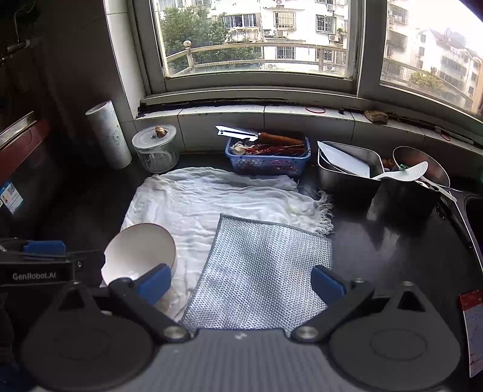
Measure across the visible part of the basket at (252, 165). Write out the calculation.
Physical size ≈ 15.5 cm
Edges: (228, 157), (310, 157)
Size in the image = 310 - 228 = 82 px
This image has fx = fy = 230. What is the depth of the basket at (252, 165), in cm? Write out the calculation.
Distance from the camera = focal length · physical size / size in the image = 230 · 15.5 / 82 = 43.5 cm
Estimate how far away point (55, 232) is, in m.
0.389
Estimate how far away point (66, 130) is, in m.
0.460
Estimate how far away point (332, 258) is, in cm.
31.8
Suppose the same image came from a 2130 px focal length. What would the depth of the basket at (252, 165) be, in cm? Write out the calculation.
Distance from the camera = focal length · physical size / size in the image = 2130 · 15.5 / 82 = 402.6 cm
